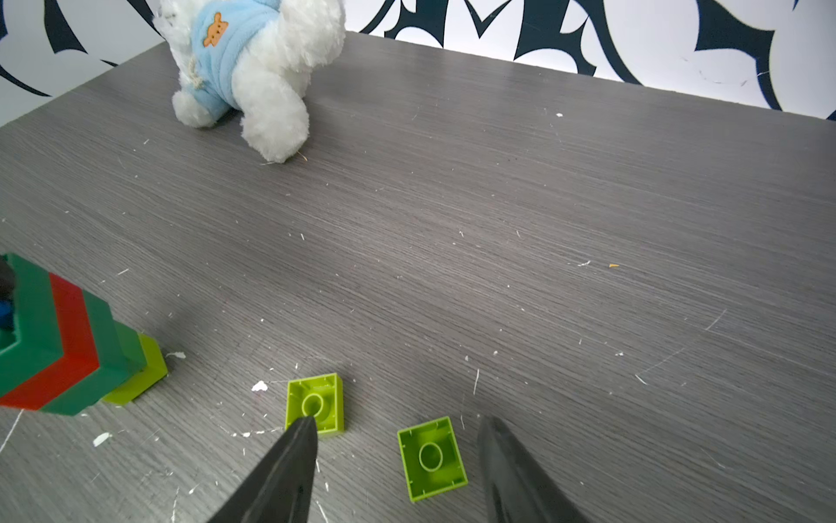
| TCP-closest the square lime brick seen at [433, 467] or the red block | The square lime brick. |
